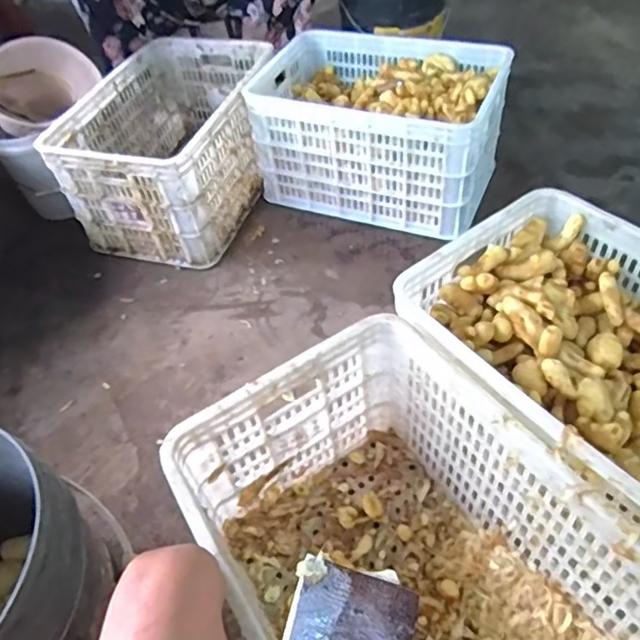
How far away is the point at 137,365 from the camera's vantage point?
3.716ft

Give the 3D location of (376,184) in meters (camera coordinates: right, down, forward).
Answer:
(0.129, -0.306, 1.276)

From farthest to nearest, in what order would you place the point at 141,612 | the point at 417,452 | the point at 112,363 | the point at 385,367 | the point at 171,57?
the point at 171,57
the point at 112,363
the point at 417,452
the point at 385,367
the point at 141,612

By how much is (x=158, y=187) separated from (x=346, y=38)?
0.672m

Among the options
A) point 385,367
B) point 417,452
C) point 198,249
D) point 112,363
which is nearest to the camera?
point 385,367

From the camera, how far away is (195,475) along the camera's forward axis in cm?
73.0

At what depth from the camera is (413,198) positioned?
4.142 ft

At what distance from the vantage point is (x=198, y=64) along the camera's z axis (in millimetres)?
1508

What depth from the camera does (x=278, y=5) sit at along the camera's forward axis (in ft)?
4.758

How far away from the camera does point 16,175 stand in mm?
1357

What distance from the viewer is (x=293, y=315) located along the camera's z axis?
118.2cm

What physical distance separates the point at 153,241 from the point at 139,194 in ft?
0.431

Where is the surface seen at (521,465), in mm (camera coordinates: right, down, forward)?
(235, 170, 662)

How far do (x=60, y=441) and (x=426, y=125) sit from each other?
3.008 feet

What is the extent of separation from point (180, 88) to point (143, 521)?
3.921 feet

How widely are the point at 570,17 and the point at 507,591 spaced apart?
212.0 centimetres

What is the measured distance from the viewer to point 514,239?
921mm

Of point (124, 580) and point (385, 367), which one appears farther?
point (385, 367)

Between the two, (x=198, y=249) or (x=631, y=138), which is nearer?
(x=198, y=249)

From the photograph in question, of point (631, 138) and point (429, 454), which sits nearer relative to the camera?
point (429, 454)

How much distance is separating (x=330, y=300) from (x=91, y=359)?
0.511m

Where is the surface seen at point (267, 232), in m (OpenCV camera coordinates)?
(-0.129, -0.215, 1.386)

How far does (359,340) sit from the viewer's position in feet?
2.516
